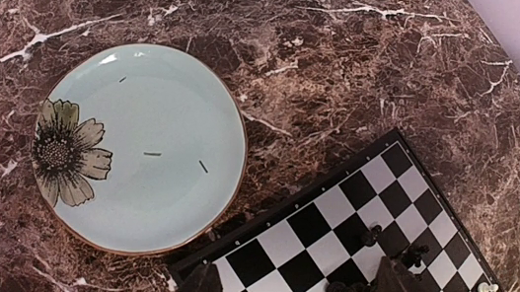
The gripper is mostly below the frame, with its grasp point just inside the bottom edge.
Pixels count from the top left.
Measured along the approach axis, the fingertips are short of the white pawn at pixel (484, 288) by 0.124 m.
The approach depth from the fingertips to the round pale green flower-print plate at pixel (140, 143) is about 0.180 m.
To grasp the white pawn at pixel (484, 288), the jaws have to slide right.
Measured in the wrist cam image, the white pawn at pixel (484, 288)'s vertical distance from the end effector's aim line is 0.225 m down.
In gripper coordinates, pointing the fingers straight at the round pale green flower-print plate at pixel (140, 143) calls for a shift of 0.139 m left and 0.064 m down.
